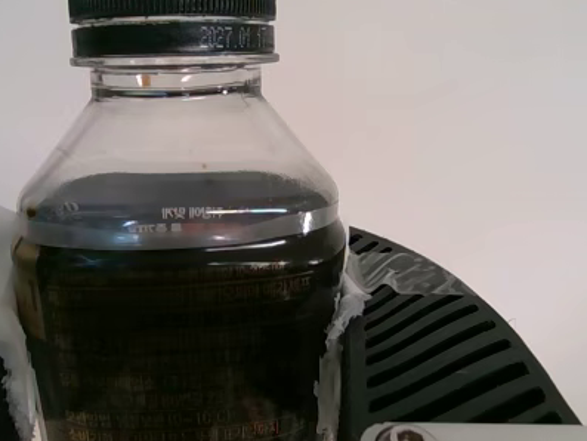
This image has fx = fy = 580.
**Question:** How far back from the lens is the bottle seen at column 182, row 335, in cm? Round it. Leave out the unit.
**Answer:** 9

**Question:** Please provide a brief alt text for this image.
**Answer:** Close-up of a capped bottle of dark liquid

**Question:** How far does the camera sit from the spot at column 226, row 419, in cm? Round it. Leave out the unit.
**Answer:** 9

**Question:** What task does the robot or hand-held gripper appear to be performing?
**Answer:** The gripper appears to be grasping or holding a bottle.

**Question:** I need to know: is the spot at column 51, row 77 nearer the camera than the spot at column 365, row 125 is?
**Answer:** Yep.

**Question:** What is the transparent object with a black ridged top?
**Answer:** A plastic bottle

